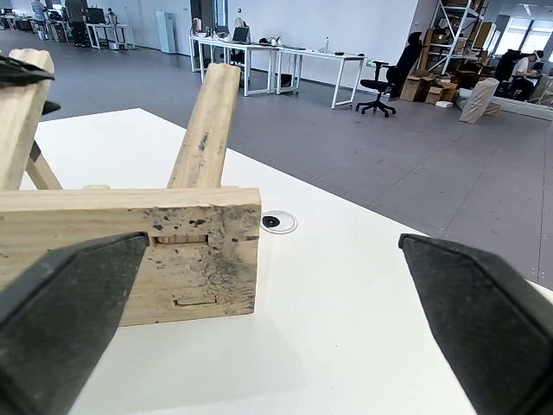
- need distance the surface at (x=69, y=366) to the surface at (x=477, y=399)
A. 93 mm
B. 135 mm
- A
- From this vantage point, how far off is the surface at (x=101, y=271)?
A. 34 mm
B. 328 mm
C. 72 mm
D. 154 mm
- C
- What's the z-distance of the surface at (x=224, y=371) from the camera?
A. 415 mm
B. 106 mm
C. 821 mm
D. 210 mm
- D
- Of the surface at (x=306, y=352) and the surface at (x=454, y=370), which sits deeper in the scene?
A. the surface at (x=306, y=352)
B. the surface at (x=454, y=370)
- A
- What's the as-the-crow-flies distance from the surface at (x=454, y=370) to the surface at (x=306, y=352)?
A. 376 mm
B. 84 mm
C. 40 mm
D. 178 mm
- D
